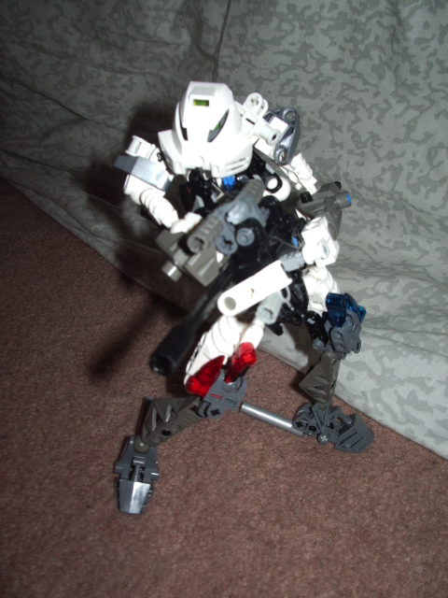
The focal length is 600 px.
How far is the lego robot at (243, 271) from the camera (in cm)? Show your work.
Edges: (222, 84), (127, 512)
Physical size ≈ 21.9 cm
Size in the image = √((222 - 127)² + (512 - 84)²) = 438 px
Depth = focal length · physical size / size in the image = 600 · 21.9 / 438 = 30.0 cm
